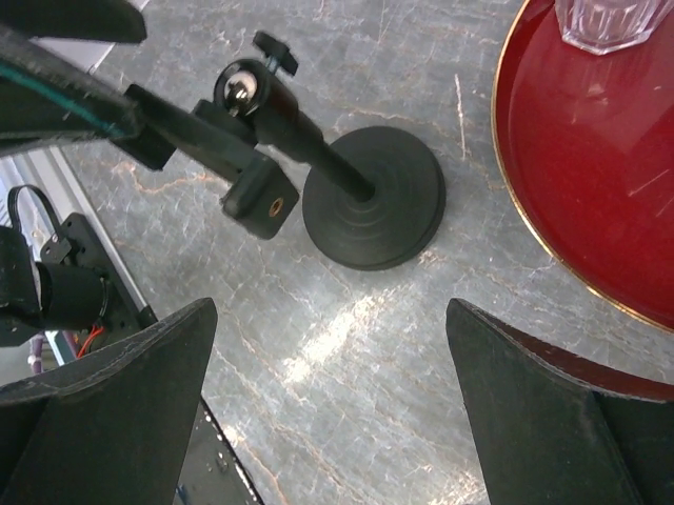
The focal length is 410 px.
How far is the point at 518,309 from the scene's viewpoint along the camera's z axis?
271 mm

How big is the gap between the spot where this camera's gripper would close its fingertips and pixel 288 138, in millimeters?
80

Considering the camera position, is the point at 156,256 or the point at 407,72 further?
the point at 156,256

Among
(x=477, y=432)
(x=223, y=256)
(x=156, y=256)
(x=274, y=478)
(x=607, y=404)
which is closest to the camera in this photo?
(x=607, y=404)

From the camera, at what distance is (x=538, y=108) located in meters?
0.281

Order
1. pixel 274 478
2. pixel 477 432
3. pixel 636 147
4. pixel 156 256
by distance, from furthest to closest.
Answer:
pixel 156 256, pixel 274 478, pixel 636 147, pixel 477 432

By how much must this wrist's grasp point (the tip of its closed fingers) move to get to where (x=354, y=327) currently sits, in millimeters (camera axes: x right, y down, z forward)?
(16, 36, 163)

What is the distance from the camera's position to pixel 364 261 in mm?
306

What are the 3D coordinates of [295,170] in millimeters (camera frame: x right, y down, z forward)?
(-34, -70, 352)

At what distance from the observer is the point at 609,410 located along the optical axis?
0.205 feet

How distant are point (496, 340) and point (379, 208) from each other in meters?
0.203

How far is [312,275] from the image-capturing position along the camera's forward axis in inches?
13.05

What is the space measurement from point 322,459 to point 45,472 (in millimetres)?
272

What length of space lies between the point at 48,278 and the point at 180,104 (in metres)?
0.206

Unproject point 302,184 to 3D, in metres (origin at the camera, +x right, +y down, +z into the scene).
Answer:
(-0.027, -0.058, 0.348)

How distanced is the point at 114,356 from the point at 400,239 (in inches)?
8.93

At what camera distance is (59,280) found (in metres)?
0.358

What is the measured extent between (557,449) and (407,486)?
0.238 meters

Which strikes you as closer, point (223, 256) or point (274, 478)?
point (274, 478)

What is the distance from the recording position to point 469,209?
0.960 feet

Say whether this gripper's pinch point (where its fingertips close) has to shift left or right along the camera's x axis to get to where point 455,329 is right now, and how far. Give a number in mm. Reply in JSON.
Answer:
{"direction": "right", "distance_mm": 43}

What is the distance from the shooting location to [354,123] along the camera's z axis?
0.338 metres

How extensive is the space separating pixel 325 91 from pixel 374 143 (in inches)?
3.14

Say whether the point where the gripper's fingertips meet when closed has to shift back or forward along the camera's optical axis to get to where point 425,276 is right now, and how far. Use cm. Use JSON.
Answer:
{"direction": "forward", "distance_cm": 14.8}

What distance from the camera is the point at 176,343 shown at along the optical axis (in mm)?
115

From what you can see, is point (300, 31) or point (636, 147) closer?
point (636, 147)

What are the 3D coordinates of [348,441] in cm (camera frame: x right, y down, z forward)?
(0.9, 13.8, 30.0)
